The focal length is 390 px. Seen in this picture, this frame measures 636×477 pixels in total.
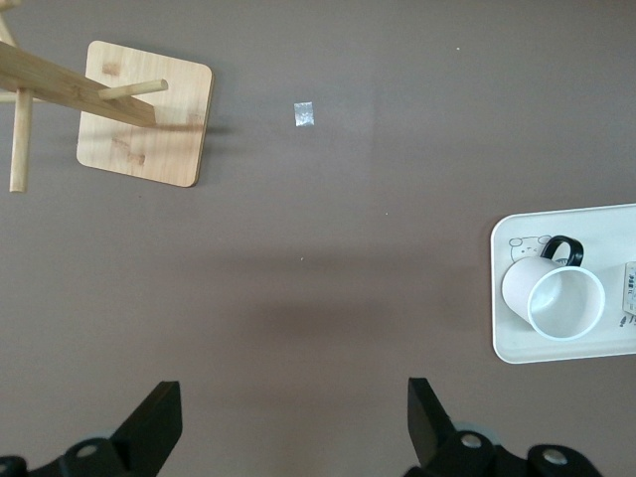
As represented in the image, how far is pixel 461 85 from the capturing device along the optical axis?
0.504 meters

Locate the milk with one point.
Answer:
[631, 288]

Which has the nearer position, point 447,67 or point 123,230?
point 447,67

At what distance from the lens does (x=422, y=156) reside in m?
0.519

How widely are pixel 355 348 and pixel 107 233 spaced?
38.7cm

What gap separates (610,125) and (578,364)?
34.3 cm

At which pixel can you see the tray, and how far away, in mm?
(512, 348), 560 mm

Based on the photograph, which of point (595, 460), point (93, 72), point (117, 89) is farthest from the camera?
point (595, 460)

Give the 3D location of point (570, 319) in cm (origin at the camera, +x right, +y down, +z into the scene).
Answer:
(34.6, 10.6, 52.8)

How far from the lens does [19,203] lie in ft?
1.735

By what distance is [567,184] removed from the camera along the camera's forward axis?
0.525 metres

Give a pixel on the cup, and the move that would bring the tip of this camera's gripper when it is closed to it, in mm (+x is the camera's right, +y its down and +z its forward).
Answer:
(556, 299), offset (351, 20, 387)

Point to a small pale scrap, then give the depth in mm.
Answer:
[305,113], 510 mm

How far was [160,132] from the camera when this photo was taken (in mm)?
505

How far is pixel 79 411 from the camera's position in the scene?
1.894ft

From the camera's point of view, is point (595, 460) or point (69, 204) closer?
point (69, 204)

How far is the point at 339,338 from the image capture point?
0.559 meters

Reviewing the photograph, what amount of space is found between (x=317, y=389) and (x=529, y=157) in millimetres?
443

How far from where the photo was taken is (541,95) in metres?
0.506

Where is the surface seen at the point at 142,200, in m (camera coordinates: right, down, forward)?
(-0.246, -0.059, 0.528)

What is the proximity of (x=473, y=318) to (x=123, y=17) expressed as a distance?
62.3 cm
